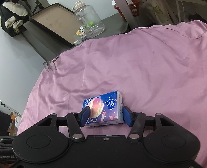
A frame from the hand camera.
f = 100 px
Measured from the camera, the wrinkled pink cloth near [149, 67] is 15.9 centimeters away.
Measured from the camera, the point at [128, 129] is 11.7 centimeters away.
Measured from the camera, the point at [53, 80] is 31.8 centimeters away.
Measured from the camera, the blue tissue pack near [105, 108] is 12.5 centimeters away.
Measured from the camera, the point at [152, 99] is 12.9 centimeters away.
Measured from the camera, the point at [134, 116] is 9.4 centimeters away.
